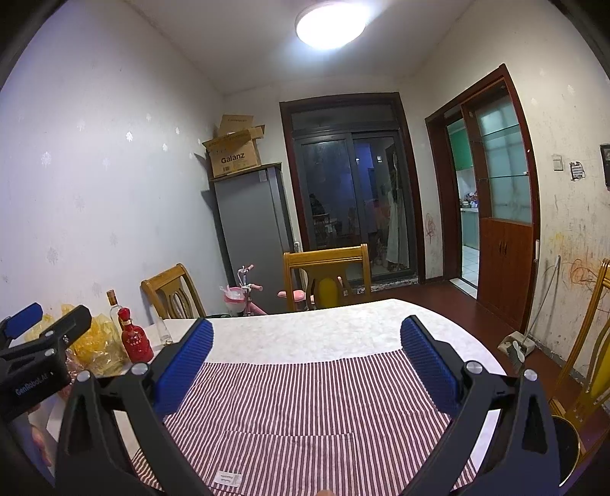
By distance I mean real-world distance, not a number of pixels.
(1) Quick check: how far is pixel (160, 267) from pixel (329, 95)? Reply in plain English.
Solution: The segment joining pixel (160, 267) and pixel (329, 95) has a length of 256.6 centimetres.
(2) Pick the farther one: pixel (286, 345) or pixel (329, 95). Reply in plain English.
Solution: When pixel (286, 345) and pixel (329, 95) are compared by camera distance, the farther is pixel (329, 95).
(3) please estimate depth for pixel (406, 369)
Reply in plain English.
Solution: The estimated depth of pixel (406, 369) from the camera is 46.5 centimetres.
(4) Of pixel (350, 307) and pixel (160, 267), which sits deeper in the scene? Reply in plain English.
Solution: In this photo, of pixel (350, 307) and pixel (160, 267), the more distant one is pixel (160, 267).
